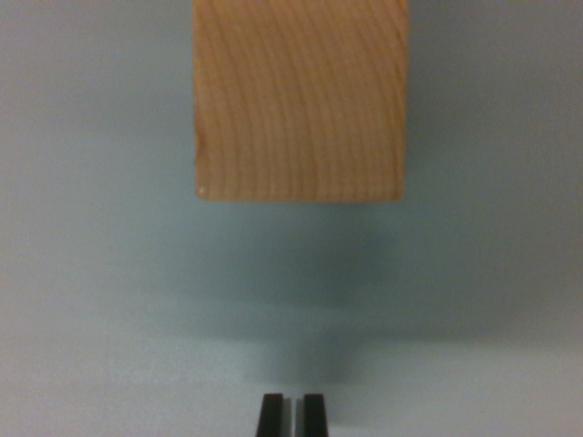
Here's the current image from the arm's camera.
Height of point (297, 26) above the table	0.044m.
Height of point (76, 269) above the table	0.000m.
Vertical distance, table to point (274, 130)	0.044m.
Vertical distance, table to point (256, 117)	0.044m.
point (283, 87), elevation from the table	0.044m.
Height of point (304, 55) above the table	0.044m.
